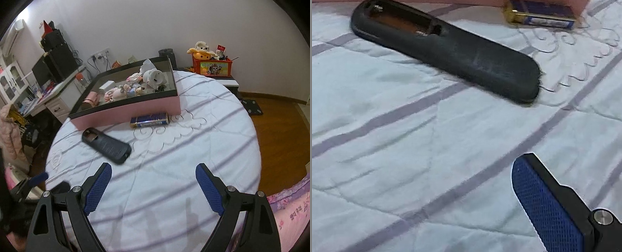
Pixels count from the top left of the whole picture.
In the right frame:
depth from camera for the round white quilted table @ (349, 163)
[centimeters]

approximately 15.1 cm

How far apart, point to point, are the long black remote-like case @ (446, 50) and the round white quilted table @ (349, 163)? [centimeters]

approximately 10.1 cm

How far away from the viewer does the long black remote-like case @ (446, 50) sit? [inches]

approximately 7.7 in

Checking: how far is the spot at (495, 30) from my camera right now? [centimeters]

approximately 23.7 cm

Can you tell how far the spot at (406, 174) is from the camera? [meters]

approximately 0.160 m

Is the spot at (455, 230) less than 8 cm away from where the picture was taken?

no

